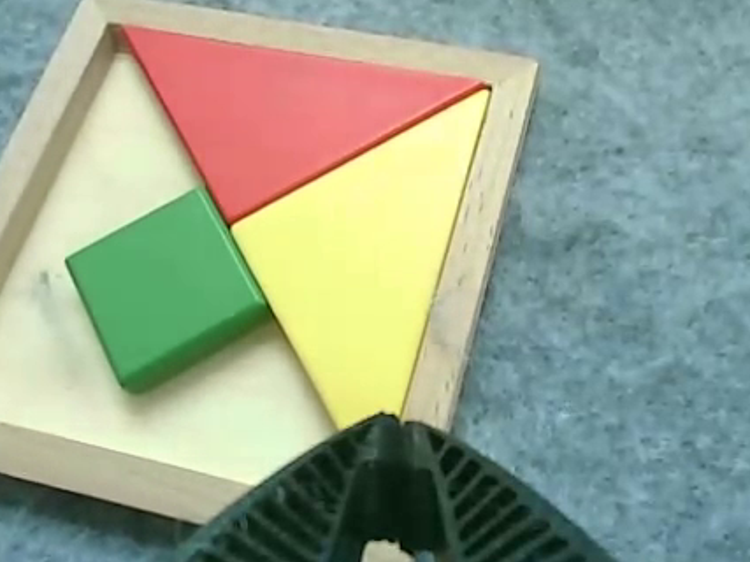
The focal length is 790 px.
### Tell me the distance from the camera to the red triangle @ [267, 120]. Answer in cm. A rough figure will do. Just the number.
19

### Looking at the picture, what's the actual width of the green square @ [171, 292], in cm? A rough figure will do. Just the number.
3

